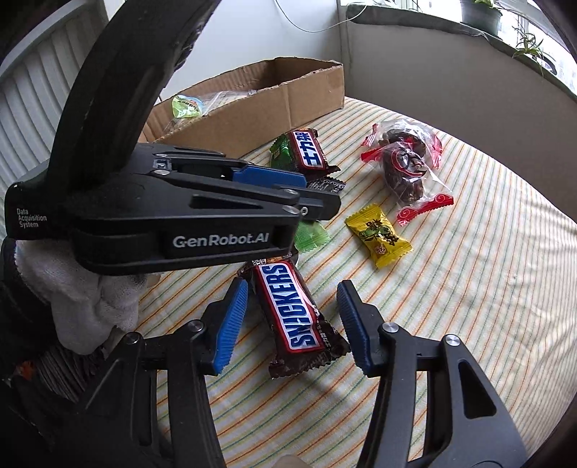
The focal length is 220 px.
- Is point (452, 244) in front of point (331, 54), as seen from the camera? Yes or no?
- Yes.
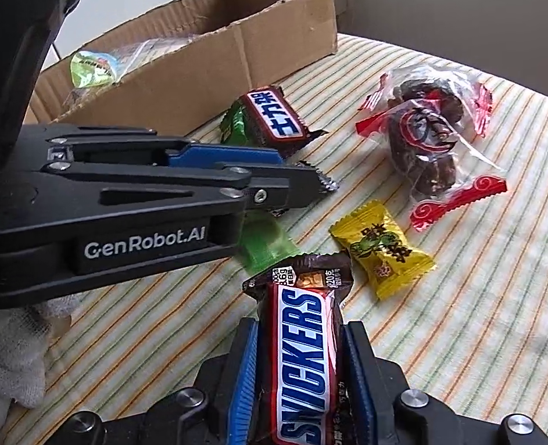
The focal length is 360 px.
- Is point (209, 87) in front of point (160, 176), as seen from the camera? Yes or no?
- No.
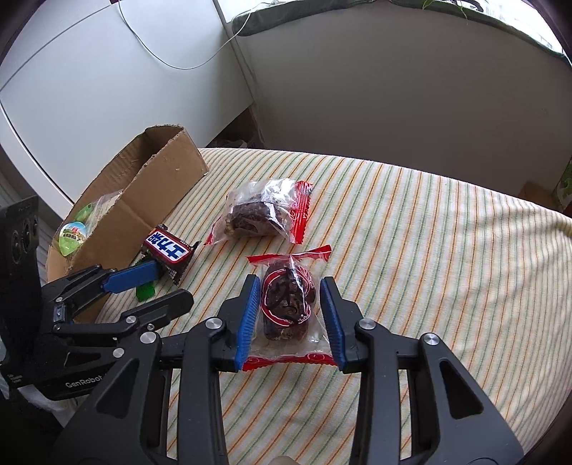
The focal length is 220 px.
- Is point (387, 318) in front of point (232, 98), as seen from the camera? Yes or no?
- Yes.
